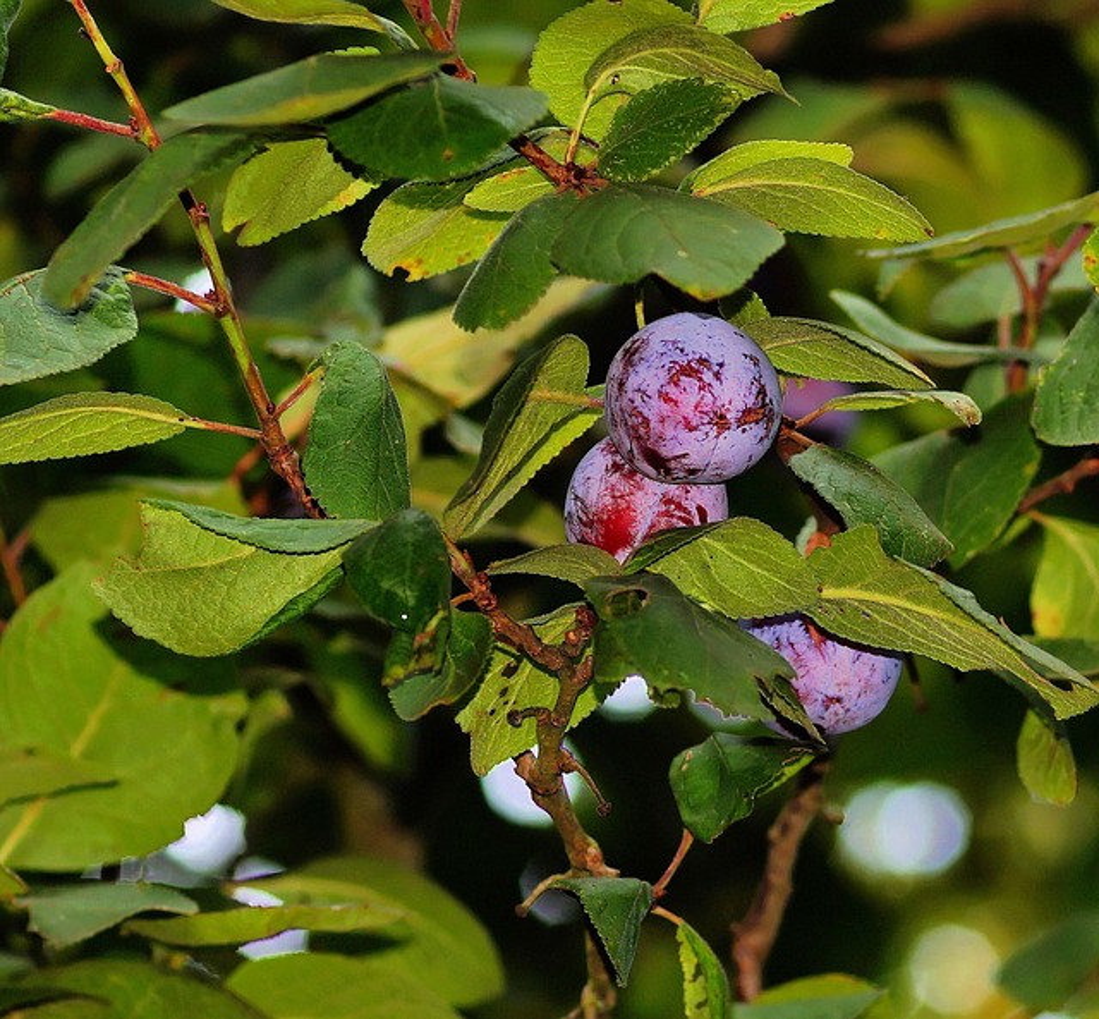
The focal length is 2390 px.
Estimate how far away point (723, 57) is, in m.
0.436
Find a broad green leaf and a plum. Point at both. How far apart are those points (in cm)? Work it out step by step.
Broad green leaf: at (306, 88), depth ~ 39.5 cm
Plum: at (692, 399), depth ~ 43.5 cm
Gap in the image plane ~ 8.3 cm
Depth gap = 43.5 - 39.5 = 4.0 cm
Straight-line distance = sqrt(gap in the image plane**2 + depth gap**2) = sqrt(8.3**2 + 4.0**2) = 9.2 cm
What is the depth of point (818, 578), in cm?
45.8
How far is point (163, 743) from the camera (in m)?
0.622
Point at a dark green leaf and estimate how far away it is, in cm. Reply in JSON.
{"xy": [663, 241], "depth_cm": 40.7}
